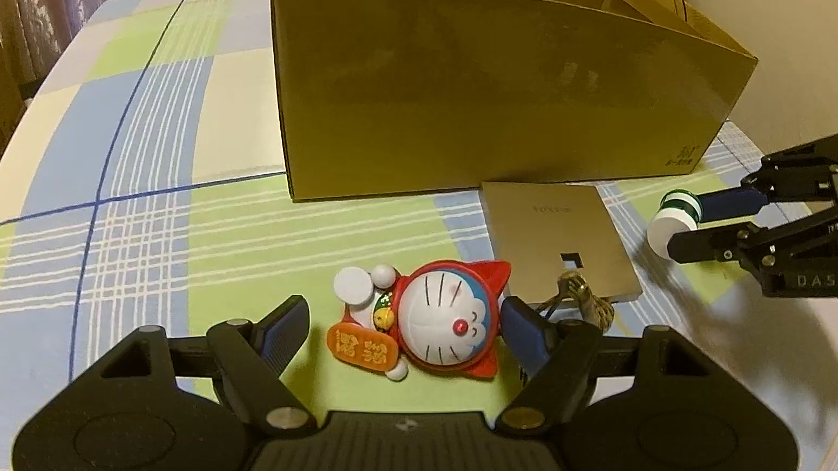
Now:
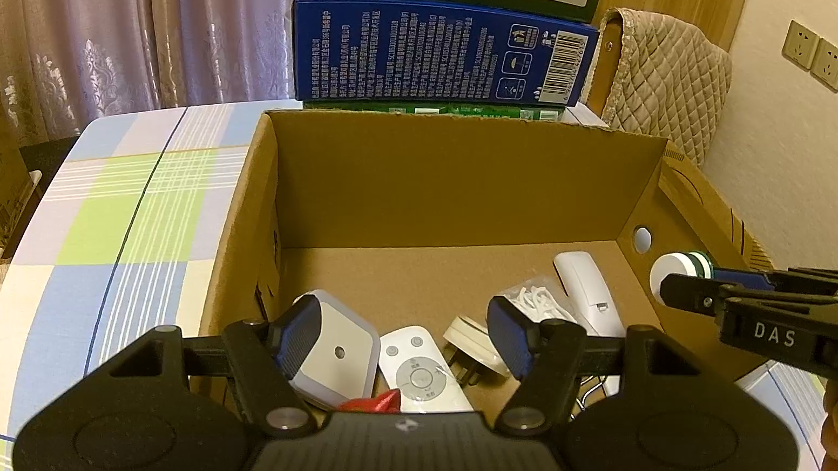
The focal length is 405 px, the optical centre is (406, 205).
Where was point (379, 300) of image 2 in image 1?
hidden
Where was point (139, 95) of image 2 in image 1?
hidden
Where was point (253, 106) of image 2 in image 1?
out of view
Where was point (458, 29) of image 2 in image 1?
out of view
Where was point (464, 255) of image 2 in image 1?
hidden
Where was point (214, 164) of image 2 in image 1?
[230, 4]
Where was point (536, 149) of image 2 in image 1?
out of view
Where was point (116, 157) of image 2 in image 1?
[135, 14]
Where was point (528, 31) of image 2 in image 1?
out of view
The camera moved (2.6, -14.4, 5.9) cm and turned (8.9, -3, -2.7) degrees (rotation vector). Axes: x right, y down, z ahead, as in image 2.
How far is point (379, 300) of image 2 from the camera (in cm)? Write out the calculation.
Match in image 1: hidden, so can't triangulate
Depth by eye ≈ 30.2 cm
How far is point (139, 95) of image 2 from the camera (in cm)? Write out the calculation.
Match in image 1: hidden, so can't triangulate
Depth by eye ≈ 115.8 cm
